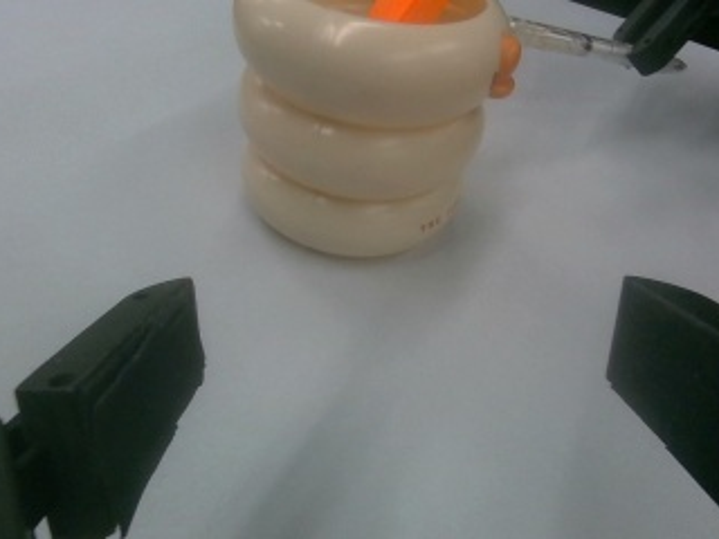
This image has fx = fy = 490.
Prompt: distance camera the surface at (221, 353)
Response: 17.8 centimetres

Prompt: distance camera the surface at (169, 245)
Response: 20.9 centimetres

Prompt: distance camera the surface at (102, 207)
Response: 21.8 centimetres

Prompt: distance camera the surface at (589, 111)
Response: 34.2 centimetres

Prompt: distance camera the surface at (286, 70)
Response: 15.8 centimetres

